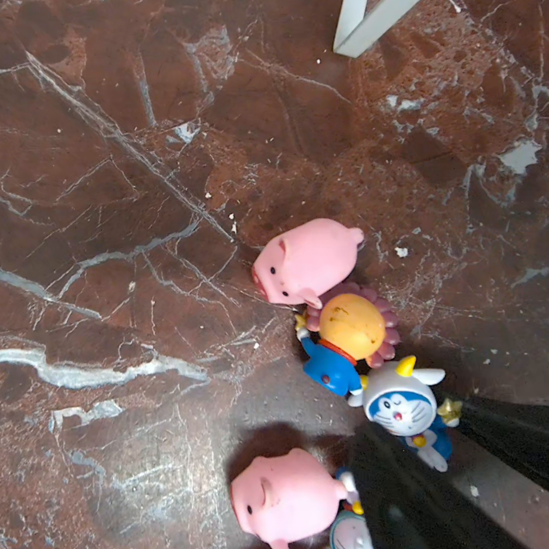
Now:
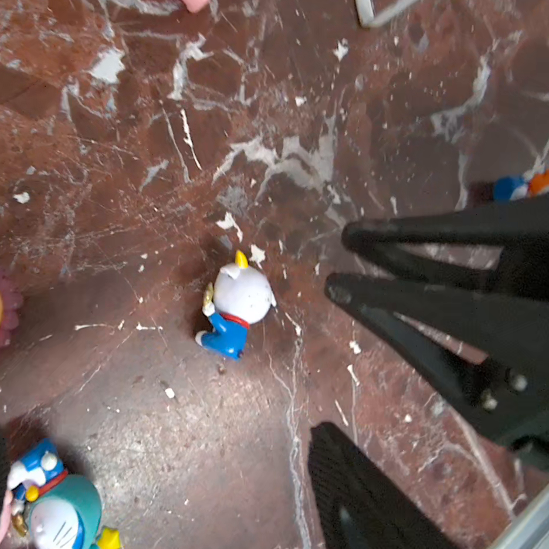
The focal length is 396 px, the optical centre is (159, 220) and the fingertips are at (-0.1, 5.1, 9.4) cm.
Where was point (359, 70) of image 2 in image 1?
out of view
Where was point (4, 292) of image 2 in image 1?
[387, 327]
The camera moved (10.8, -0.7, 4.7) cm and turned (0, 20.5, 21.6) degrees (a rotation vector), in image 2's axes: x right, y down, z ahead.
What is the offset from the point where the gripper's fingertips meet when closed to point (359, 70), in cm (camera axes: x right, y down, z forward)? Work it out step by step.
Match in image 1: out of view, so can't triangulate
Estimated depth: about 26.3 cm
Right of the camera: about 13.3 cm
Down from the camera: about -9.4 cm
From the fingertips = (right, down, depth) - fingertips = (13.3, -9.4, 26.3) - (-0.1, 5.1, 9.4) = (13.4, -14.5, 16.9) cm
Would closing now pinch that exact spot? no
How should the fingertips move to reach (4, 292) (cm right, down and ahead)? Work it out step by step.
Match in image 1: (387, 327)
Lens distortion: small
Corrected for the turn = (387, 327) rotated by (0, -20.5, -21.6) degrees = (247, 258)
Shift in x = 247 - 4 = 243 px
Pixels from centre = 247 - 159 = 88 px
Depth = (focal length * move right - pixels from centre * move ahead) / shift = (396 * 10.8 - 88 * 4.7) / 243 = (4276.8 - 413.6) / 243 = 3863.2 / 243 = 15.9 cm
Right of the camera: about -6.2 cm
Down from the camera: about 2.7 cm
From the fingertips = (right, down, depth) - fingertips = (-6.2, 2.7, 15.9) - (-0.1, 5.1, 9.4) = (-6.1, -2.4, 6.5) cm
Would closing now pinch that exact spot? no
